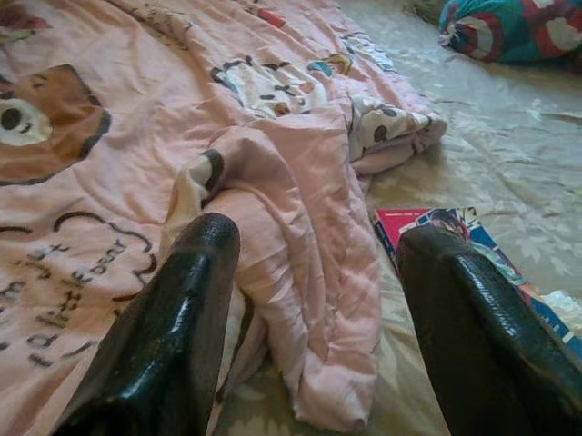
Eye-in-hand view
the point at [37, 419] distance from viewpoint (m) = 0.189
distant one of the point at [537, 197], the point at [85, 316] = point at [537, 197]
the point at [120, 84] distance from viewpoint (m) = 0.432
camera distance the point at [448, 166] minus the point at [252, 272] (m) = 0.322
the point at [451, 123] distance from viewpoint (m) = 0.666
